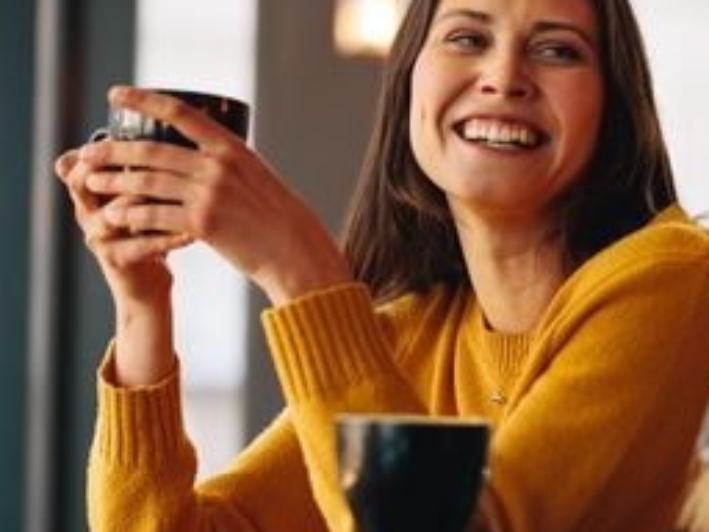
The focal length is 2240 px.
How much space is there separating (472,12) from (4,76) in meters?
2.34

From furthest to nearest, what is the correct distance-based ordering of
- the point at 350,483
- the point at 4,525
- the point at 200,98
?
1. the point at 4,525
2. the point at 200,98
3. the point at 350,483

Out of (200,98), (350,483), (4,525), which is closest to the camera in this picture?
(350,483)

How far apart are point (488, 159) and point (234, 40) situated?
2.88 m

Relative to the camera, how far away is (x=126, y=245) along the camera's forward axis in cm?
191

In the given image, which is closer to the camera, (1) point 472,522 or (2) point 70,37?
(1) point 472,522

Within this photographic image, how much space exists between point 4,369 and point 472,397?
2450 millimetres

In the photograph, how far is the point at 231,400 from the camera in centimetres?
484

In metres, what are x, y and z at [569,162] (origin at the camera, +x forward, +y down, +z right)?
(2.09, -0.10, 0.20)

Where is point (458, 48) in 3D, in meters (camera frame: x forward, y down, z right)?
(2.12, -0.21, 0.10)

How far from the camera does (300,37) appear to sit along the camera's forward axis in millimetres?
4846

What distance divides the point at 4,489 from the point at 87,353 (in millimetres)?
433

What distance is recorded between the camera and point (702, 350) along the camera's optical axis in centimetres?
194

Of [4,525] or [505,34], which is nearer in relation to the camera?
[505,34]

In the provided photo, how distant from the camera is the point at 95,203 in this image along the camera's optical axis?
190 centimetres

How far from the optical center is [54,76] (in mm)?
4533

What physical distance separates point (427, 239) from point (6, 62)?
2236mm

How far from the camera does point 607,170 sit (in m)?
2.14

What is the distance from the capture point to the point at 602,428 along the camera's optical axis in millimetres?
1847

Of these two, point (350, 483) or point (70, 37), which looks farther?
point (70, 37)

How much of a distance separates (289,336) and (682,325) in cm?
36

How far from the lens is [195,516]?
2032 mm

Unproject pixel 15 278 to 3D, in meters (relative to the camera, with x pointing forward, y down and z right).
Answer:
(4.43, 0.02, -0.66)
